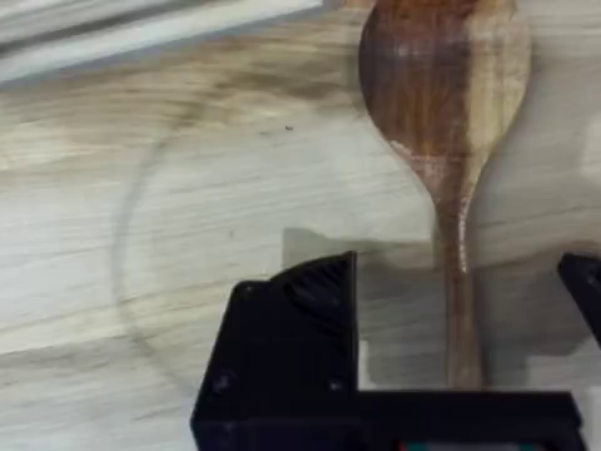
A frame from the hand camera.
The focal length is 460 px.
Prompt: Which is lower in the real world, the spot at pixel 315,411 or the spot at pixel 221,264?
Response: the spot at pixel 221,264

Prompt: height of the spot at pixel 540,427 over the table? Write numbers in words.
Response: one hundred thirty-four millimetres

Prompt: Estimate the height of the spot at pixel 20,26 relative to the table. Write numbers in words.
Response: twenty-two millimetres

